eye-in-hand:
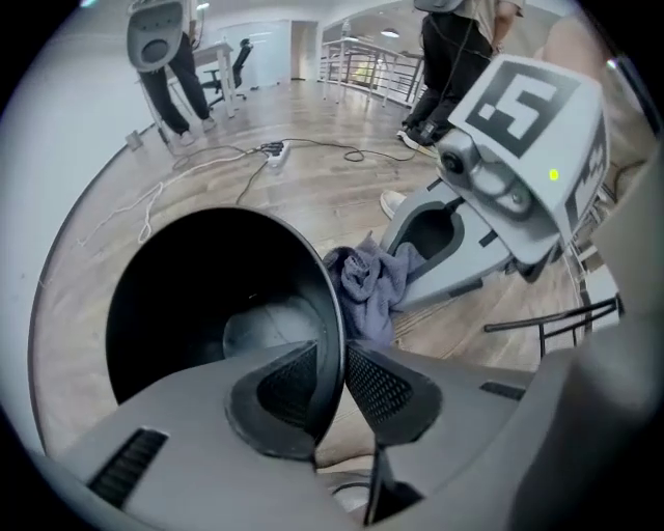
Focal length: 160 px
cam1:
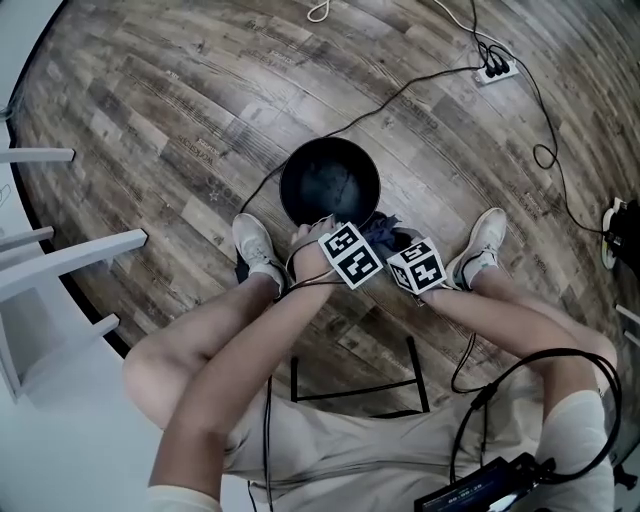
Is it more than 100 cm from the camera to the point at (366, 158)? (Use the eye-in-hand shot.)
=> No.
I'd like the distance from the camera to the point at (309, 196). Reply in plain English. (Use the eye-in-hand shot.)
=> Around 50.4 cm.
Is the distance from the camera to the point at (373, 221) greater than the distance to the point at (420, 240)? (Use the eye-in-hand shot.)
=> Yes.
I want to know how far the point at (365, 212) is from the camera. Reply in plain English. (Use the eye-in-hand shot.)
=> Its depth is about 48.8 cm.
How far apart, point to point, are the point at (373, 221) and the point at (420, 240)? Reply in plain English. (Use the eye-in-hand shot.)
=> Estimated: 36.7 cm.
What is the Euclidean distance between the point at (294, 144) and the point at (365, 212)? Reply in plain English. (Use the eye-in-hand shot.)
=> Straight line: 59.9 cm.
